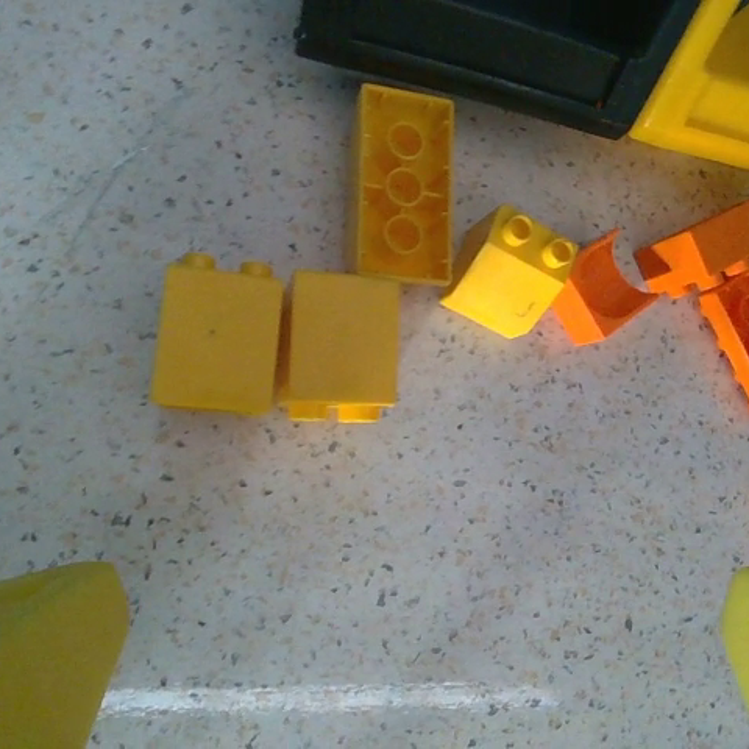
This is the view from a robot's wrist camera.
A curtain drawn sideways across the camera's view hides the yellow lego located at (217, 334) sooner than the yellow brick located at (342, 326). Was it drawn from the left or right?
Answer:
left
Suppose the picture is mirrored left-to-right. Is the yellow brick located at (342, 326) then to the right or left of the yellow lego located at (217, 334)?
Answer:
left
